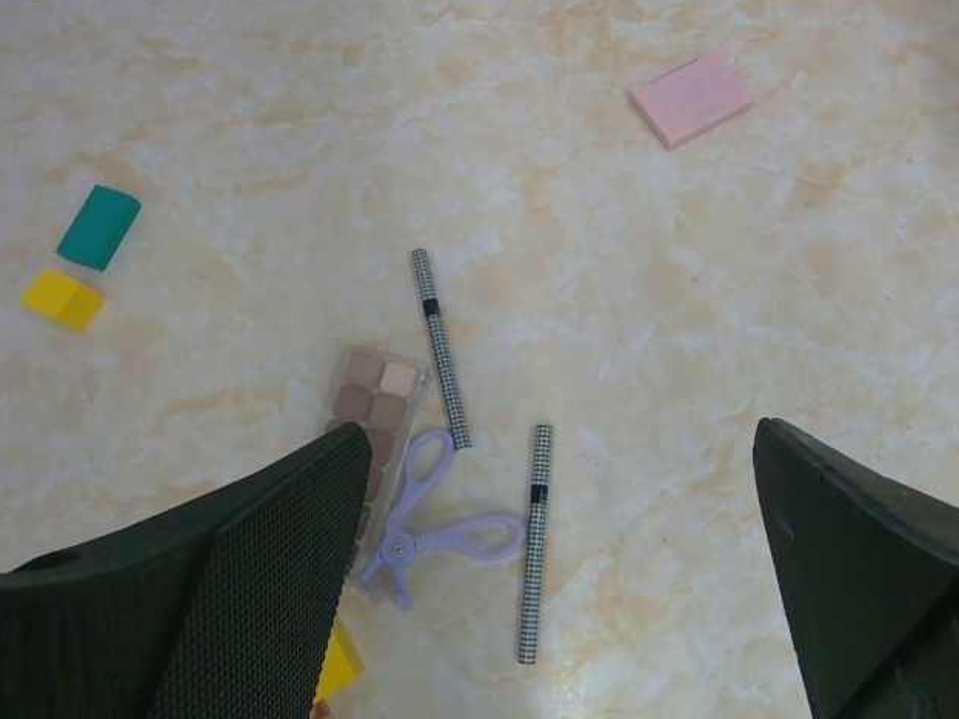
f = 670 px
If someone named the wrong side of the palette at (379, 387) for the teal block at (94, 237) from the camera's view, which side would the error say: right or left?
Right.
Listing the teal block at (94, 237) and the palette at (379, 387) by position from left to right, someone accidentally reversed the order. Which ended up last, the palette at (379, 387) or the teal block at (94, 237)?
The teal block.
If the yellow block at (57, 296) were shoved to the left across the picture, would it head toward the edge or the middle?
The edge.
